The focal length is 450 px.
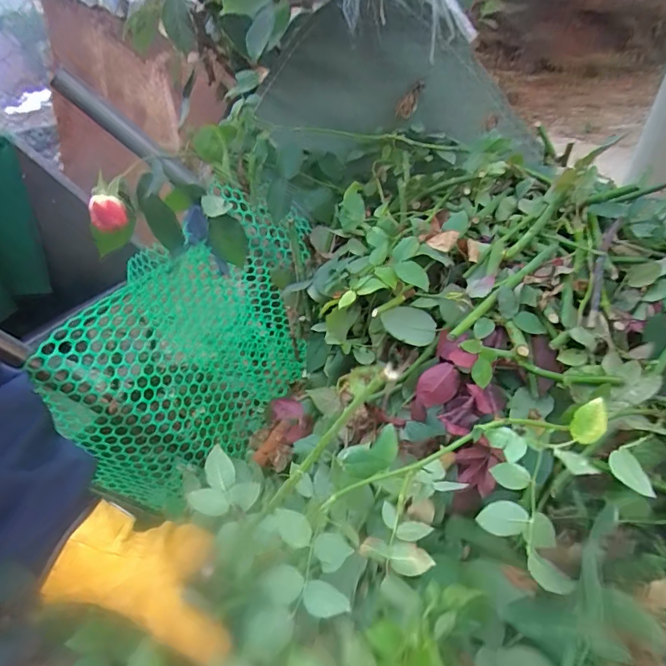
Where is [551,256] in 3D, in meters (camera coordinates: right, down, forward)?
(0.215, -0.076, 0.444)

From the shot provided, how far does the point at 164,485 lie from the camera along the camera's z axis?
22.85 inches

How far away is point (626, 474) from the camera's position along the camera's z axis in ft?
0.969

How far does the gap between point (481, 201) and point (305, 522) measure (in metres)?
0.399

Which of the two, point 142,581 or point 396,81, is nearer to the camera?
point 142,581

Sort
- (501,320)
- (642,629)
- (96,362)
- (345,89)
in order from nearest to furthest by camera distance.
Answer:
(642,629)
(501,320)
(96,362)
(345,89)

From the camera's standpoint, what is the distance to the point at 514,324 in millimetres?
414

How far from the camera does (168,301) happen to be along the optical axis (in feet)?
1.820

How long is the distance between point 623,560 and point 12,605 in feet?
2.435

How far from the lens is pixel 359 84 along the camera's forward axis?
2.069 feet

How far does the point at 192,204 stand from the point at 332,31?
11.97 inches

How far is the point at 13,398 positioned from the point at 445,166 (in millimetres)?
583

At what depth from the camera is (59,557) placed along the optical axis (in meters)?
0.348

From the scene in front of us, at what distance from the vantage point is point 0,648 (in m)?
0.550

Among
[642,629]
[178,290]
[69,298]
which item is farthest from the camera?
[69,298]

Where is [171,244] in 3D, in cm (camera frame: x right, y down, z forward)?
(-17.3, -9.4, 48.3)

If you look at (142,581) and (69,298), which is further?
(69,298)

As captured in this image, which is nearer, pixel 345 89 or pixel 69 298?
pixel 345 89

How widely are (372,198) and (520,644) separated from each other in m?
0.544

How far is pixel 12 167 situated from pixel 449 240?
868 mm

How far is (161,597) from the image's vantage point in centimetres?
35.1

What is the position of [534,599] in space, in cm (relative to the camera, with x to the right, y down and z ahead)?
(15.5, 20.5, 34.8)

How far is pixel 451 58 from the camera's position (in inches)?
25.17
